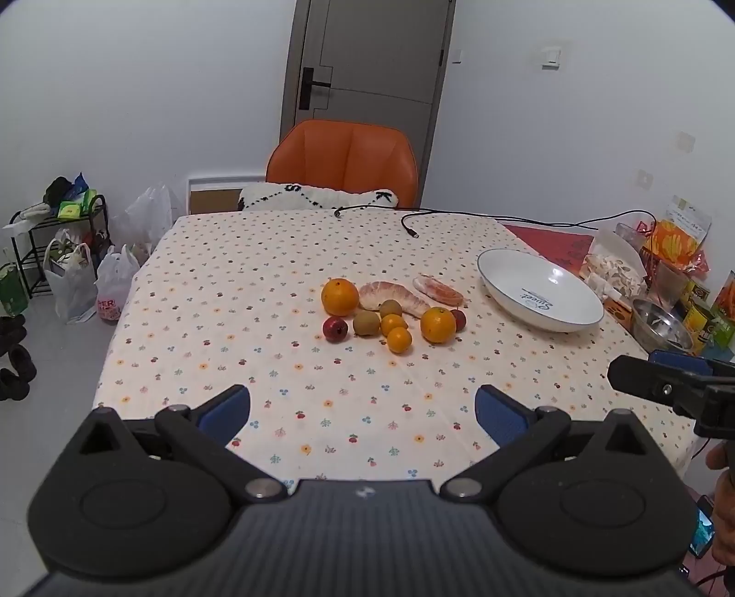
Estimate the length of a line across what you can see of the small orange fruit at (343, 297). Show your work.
True size ≈ 4.0 cm
Edge pixels: (321, 297), (359, 297)
Apparent size = 359 - 321 = 38 px
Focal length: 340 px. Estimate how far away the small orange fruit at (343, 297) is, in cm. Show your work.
Distance = focal length · true size / apparent size = 340 · 4.0 / 38 = 35.8 cm
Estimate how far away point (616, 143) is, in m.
0.78
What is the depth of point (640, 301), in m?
0.45
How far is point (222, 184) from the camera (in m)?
1.59
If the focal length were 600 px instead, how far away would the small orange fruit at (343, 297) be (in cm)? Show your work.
Distance = focal length · true size / apparent size = 600 · 4.0 / 38 = 63.2 cm
